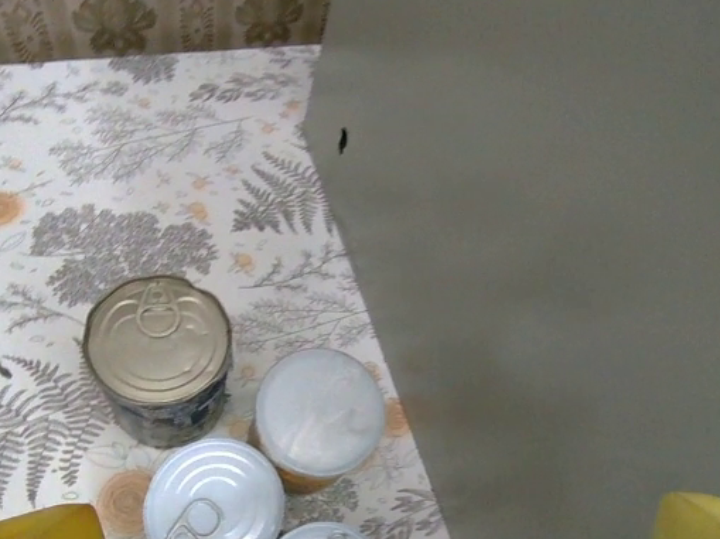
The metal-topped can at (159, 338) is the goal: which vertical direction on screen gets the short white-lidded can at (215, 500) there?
Up

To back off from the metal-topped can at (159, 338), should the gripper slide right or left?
Right

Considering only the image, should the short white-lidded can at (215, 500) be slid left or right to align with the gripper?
Right

